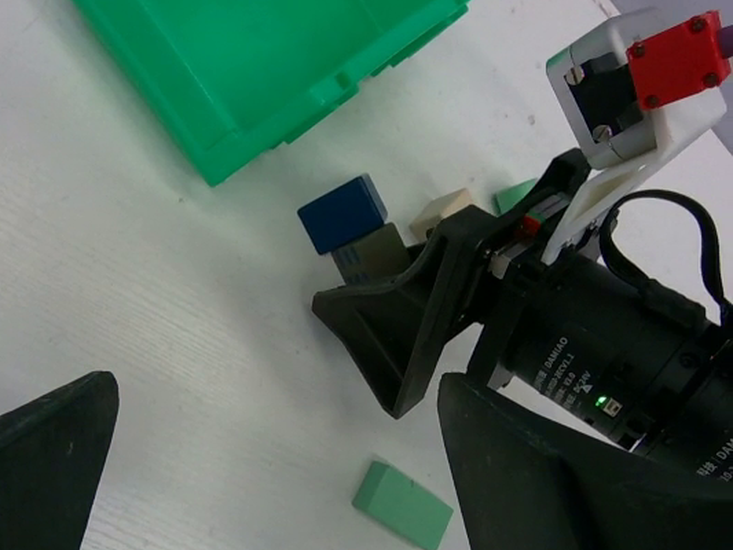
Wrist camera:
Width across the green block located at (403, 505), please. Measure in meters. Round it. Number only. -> 0.03
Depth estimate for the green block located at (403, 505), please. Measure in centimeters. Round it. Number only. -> 31
